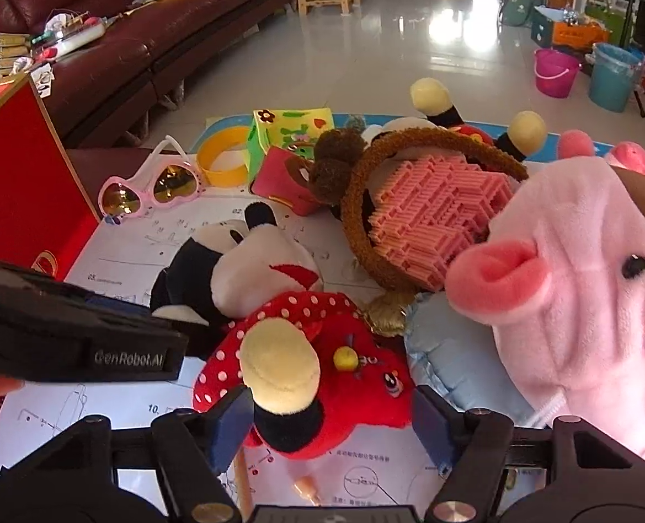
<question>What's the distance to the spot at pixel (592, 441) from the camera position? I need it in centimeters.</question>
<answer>Maybe 6.8 centimeters.</answer>
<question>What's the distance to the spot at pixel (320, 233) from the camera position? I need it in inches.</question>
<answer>I'd estimate 15.2 inches.</answer>
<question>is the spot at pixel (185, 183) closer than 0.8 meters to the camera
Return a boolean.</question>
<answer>True</answer>
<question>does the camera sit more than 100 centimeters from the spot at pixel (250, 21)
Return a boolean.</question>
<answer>True</answer>
